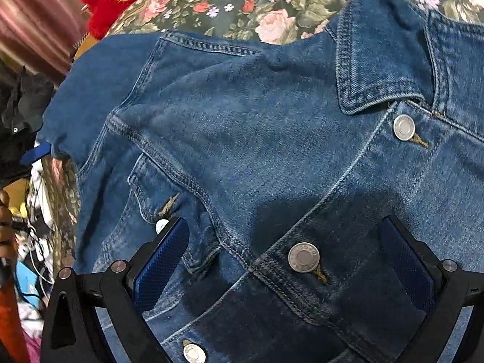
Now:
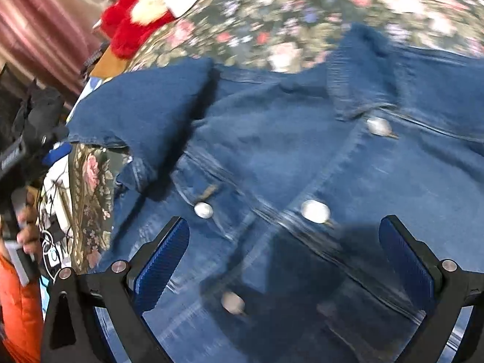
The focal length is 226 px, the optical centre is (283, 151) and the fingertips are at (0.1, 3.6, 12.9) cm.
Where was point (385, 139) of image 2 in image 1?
[410, 147]
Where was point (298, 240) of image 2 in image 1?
[276, 296]
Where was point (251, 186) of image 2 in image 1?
[219, 206]
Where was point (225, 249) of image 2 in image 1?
[186, 285]
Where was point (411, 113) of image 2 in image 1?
[447, 110]
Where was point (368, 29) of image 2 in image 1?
out of view
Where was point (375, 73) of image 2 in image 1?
[398, 51]
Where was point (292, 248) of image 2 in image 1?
[266, 305]
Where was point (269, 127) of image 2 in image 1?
[246, 120]
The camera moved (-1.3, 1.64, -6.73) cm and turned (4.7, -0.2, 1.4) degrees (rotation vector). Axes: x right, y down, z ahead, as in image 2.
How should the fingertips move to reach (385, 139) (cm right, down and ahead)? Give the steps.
Same point in image 1: (410, 147)
Lens distortion: too large to triangulate
Estimated depth: about 19.1 cm
Right of the camera: about 9.3 cm
Down from the camera: about -1.0 cm
Offset = (right, down, depth) - fingertips = (9.3, -1.0, 19.1) - (0.1, 3.6, 12.9) = (9.2, -4.6, 6.2) cm
Would closing now pinch that exact spot? no
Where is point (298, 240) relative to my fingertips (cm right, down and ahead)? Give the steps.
Same point in image 1: (276, 296)
Lens distortion: too large to triangulate
Estimated depth: about 16.3 cm
Right of the camera: about 1.2 cm
Down from the camera: about 6.8 cm
Offset = (right, down, depth) - fingertips = (1.2, 6.8, 16.3) - (0.1, 3.6, 12.9) = (1.1, 3.2, 3.4) cm
Would closing now pinch that exact spot? no
